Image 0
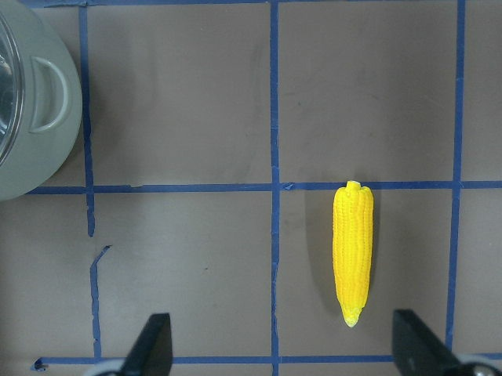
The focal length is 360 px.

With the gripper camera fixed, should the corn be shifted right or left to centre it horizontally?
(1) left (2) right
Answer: (1) left
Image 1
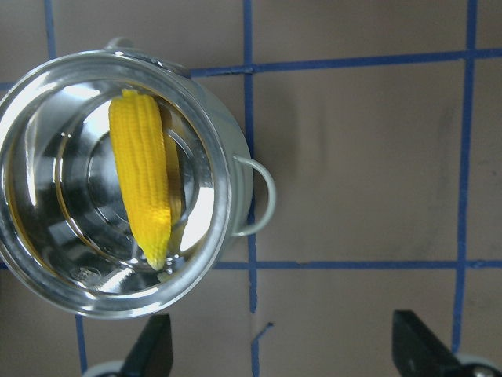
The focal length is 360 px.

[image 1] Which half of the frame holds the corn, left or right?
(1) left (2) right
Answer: (1) left
